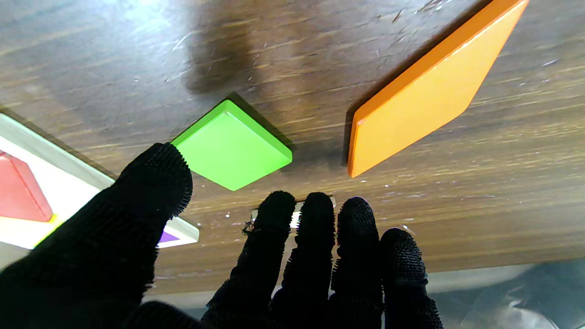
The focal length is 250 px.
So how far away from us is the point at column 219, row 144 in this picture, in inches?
5.0
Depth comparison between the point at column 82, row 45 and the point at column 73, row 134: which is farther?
point at column 73, row 134
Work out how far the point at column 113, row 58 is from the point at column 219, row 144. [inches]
2.1
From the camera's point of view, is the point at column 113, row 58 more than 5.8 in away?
no
